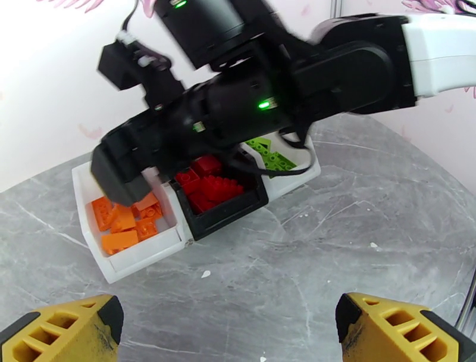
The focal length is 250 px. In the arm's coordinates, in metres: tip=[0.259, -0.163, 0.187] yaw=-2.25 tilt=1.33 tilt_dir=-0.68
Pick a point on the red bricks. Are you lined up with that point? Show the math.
Red bricks: at (210, 188)
Where the gripper would land if it went straight down: below the picture
Gap right in the picture ~ -0.026 m
Gap up in the picture ~ 0.223 m
Picture right, in the arm's axes = (cos(yaw), sin(yaw)) = (cos(-2.25), sin(-2.25)) = (-0.628, -0.778)
Picture up, in the arm's axes = (-sin(yaw), cos(yaw)) = (0.778, -0.628)
Move = gap right * picture right + gap up * picture up = -0.026 * (-0.628, -0.778) + 0.223 * (0.778, -0.628) = (0.190, -0.120) m
Goal = tip + move = (0.259, -0.163) + (0.190, -0.120) = (0.449, -0.283) m
Length of the move = sqrt(0.190**2 + (-0.120)**2) = 0.225 m
Lined up (within 0.02 m)? 0.225 >= 0.02, so no
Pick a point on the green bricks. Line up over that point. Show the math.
Green bricks: at (271, 155)
Where the gripper would land if it went straight down: below the picture
Gap right in the picture ~ 0.072 m
Gap up in the picture ~ 0.319 m
Picture right, in the arm's axes = (cos(yaw), sin(yaw)) = (cos(-2.25), sin(-2.25)) = (-0.628, -0.778)
Picture up, in the arm's axes = (-sin(yaw), cos(yaw)) = (0.778, -0.628)
Move = gap right * picture right + gap up * picture up = 0.072 * (-0.628, -0.778) + 0.319 * (0.778, -0.628) = (0.203, -0.256) m
Goal = tip + move = (0.259, -0.163) + (0.203, -0.256) = (0.462, -0.419) m
Length of the move = sqrt(0.203**2 + (-0.256)**2) = 0.327 m
Lined up before moving (within 0.02 m)? 0.327 >= 0.02, so no
